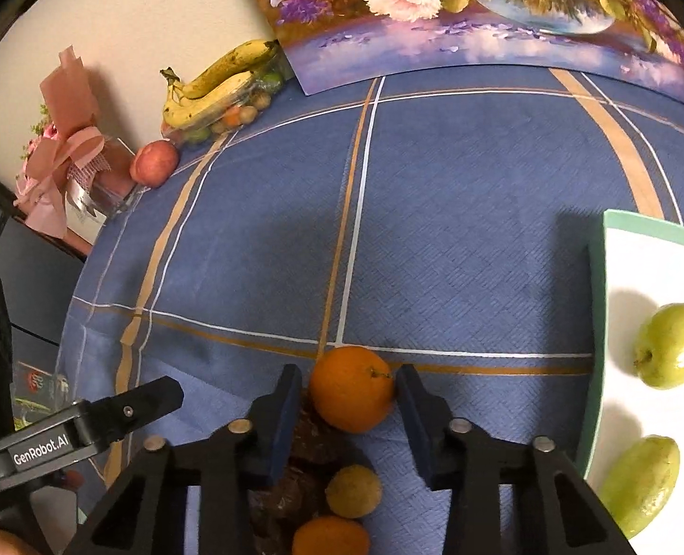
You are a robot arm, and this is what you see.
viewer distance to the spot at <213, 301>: 20.2 cm.
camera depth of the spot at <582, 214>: 12.1 cm.
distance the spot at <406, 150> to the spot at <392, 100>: 8.2 cm.
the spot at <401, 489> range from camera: 10.4 cm.
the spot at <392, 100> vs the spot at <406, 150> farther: The spot at <392, 100>.
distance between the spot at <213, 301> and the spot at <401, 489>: 17.7 cm.
